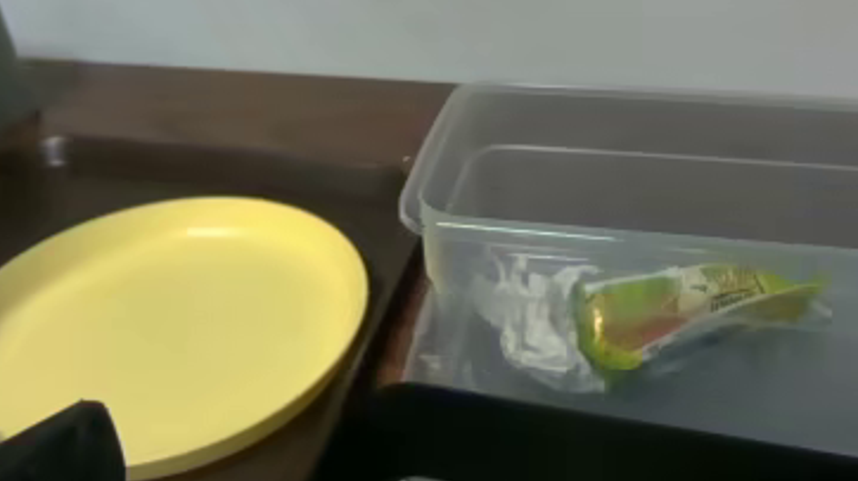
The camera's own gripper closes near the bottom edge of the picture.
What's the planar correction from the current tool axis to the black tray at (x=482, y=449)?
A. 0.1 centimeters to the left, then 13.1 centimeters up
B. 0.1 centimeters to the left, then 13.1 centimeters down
B
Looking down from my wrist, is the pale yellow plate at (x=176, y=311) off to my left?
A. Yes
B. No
A
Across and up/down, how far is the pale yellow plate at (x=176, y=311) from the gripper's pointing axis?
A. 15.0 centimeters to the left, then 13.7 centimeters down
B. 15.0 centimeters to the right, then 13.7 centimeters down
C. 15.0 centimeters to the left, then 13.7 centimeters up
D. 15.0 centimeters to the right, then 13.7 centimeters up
A
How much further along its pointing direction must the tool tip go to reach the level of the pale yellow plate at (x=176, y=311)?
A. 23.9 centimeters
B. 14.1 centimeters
A
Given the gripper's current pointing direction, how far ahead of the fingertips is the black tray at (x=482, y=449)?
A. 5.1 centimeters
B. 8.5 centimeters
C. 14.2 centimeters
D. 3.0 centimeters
C
